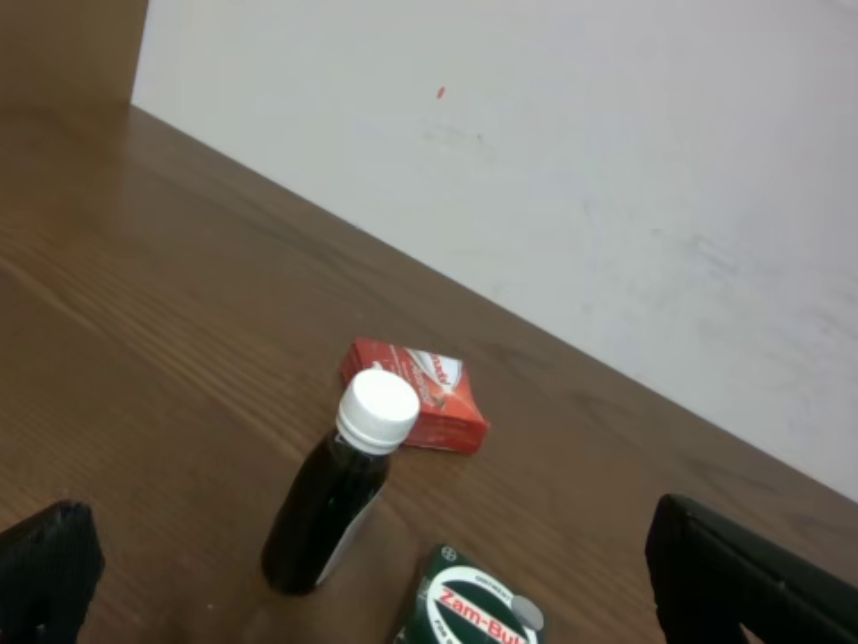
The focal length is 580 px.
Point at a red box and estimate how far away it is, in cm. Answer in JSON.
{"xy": [453, 426], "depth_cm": 37.6}
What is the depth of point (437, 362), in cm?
41.4
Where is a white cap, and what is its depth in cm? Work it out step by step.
Pixel: (378, 414)
Opposite edges: (359, 447), (396, 373)
Size in the image = √((396 - 359)² + (447 - 373)²) = 83 px
Real size ≈ 3.4 cm
Distance from the camera = focal length × real size / size in the image = 580 × 3.4 / 83 = 23.8 cm
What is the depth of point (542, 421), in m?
0.47
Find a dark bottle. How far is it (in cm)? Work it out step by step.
Pixel: (342, 476)
Opposite edges: (304, 465), (372, 501)
Size in the image = √((372 - 304)² + (501 - 465)²) = 77 px
Real size ≈ 3.2 cm
Distance from the camera = focal length × real size / size in the image = 580 × 3.2 / 77 = 24.1 cm
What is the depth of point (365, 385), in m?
0.23
